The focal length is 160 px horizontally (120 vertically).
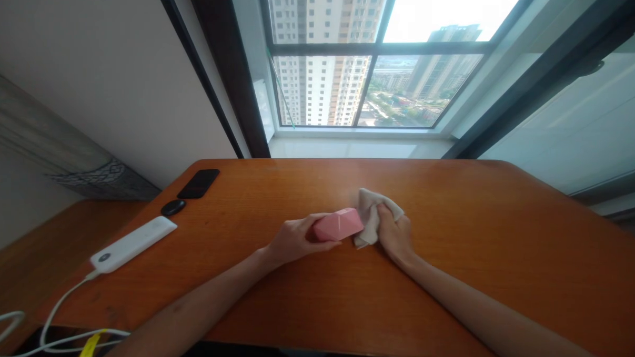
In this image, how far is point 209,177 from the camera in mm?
547

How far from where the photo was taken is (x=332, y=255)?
36.2 centimetres

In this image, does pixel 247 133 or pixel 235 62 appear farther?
pixel 247 133

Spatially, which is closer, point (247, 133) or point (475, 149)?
point (247, 133)

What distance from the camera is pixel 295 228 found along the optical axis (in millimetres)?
303

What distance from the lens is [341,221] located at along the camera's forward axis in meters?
0.313

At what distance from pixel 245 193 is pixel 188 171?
0.288 meters

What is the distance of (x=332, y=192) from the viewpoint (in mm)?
495

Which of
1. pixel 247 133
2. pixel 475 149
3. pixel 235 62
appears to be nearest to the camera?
pixel 235 62

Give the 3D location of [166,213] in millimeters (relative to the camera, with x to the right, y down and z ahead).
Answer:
(-422, 128, 419)

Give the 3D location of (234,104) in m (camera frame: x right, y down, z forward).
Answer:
(-0.296, -0.350, 0.546)

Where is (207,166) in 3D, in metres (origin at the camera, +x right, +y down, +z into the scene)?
(-0.434, -0.062, 0.600)

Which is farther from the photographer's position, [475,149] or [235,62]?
[475,149]

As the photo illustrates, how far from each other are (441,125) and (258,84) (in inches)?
86.25

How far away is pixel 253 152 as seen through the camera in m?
0.730

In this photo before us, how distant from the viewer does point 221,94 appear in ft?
1.549

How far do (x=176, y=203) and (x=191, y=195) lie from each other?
0.149ft

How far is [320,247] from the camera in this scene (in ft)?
0.996

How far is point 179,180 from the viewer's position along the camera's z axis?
0.528m

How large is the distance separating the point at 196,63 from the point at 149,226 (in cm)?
54.8

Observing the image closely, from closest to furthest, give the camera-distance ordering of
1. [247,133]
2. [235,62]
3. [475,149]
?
[235,62]
[247,133]
[475,149]

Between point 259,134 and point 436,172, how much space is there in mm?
688

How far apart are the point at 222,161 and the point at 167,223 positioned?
1.161ft
